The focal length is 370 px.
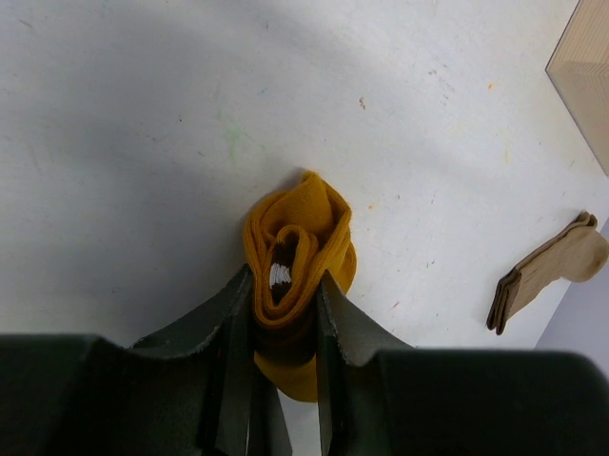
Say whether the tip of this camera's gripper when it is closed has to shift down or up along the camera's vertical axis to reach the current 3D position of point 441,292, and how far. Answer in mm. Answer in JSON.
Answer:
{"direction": "down", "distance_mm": 32}

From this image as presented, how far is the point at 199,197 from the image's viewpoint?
0.13m

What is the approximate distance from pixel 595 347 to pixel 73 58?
764 mm

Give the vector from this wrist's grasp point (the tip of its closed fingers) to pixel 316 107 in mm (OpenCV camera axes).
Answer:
(11, -67, 1)

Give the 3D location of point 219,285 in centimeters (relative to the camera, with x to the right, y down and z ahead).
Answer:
(-3.5, 2.3, 15.6)

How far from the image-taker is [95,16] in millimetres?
95

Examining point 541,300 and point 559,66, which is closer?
point 559,66

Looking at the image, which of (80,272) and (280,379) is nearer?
(80,272)

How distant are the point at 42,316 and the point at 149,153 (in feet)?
0.20

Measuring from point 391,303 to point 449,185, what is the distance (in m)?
0.09

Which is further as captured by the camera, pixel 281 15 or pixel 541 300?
pixel 541 300

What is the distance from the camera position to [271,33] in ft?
0.41

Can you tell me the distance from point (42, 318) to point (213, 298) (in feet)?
0.20

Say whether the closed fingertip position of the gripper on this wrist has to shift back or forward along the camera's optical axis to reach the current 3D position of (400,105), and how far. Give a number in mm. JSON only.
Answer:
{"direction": "forward", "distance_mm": 30}

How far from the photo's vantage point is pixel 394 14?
15.5 centimetres

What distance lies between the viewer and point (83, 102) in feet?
0.33

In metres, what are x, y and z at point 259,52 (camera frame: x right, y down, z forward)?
(-0.015, -0.061, 0.126)

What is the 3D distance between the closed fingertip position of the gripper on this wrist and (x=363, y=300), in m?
0.10

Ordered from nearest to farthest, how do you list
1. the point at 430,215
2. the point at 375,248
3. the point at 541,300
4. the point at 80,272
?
the point at 80,272
the point at 375,248
the point at 430,215
the point at 541,300

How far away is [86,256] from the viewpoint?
118 millimetres

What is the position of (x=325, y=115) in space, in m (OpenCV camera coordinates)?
(0.009, -0.048, 0.154)

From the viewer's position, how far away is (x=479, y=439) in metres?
0.03

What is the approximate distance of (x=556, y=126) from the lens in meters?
0.30

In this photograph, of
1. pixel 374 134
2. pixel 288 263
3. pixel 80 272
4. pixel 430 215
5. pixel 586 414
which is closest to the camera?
pixel 586 414

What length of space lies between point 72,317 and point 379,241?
0.503ft

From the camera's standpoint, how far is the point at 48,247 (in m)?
0.11
